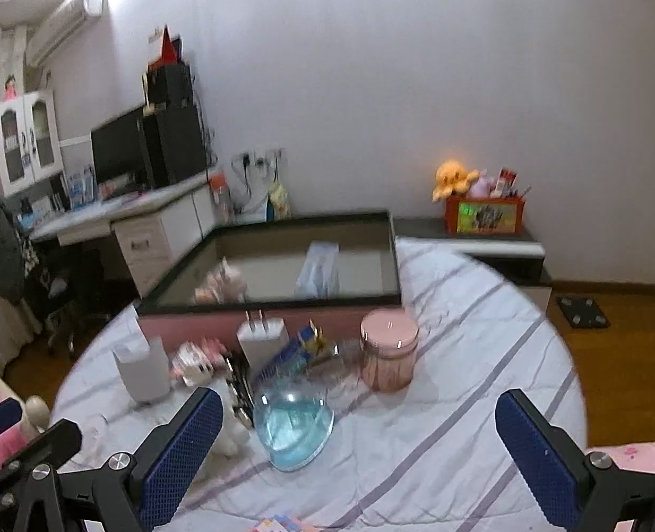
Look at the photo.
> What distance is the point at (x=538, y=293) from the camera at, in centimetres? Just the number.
111.3
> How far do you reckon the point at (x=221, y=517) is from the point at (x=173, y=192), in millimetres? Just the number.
1314
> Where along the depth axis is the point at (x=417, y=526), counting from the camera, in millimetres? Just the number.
139
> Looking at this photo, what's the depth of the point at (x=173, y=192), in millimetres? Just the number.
1242
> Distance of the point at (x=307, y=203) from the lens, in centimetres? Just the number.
159.1
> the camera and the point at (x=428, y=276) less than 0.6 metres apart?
Yes.
